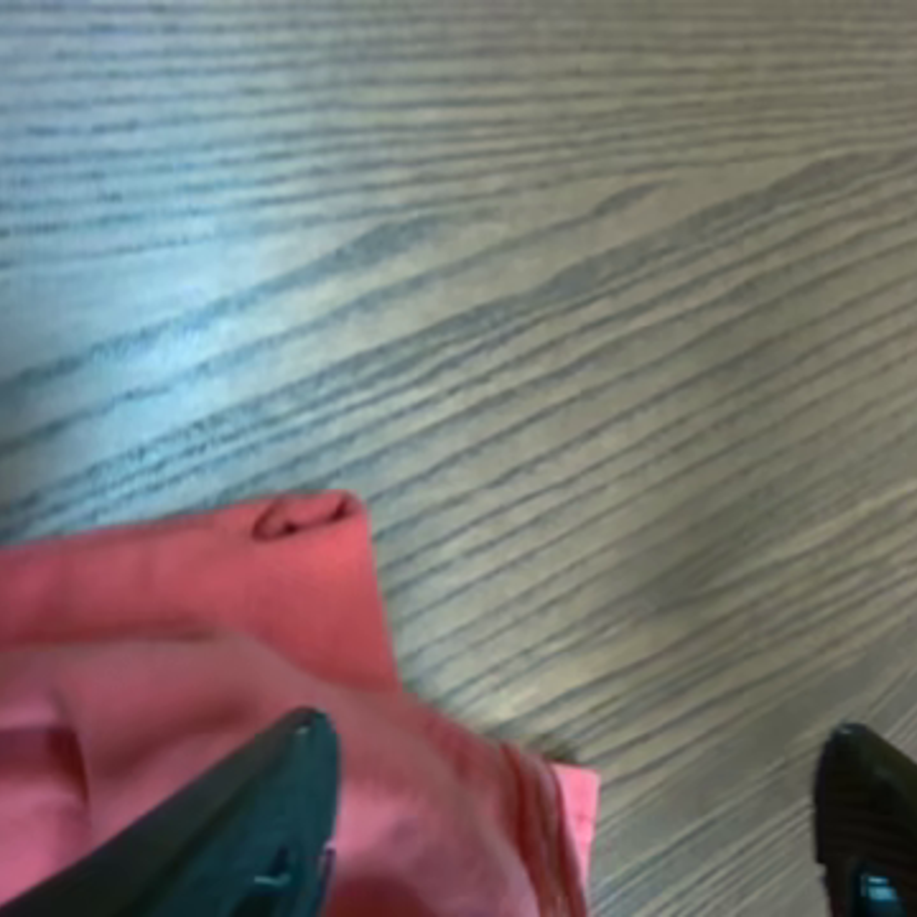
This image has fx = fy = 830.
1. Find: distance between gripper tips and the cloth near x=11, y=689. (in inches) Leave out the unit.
3.9
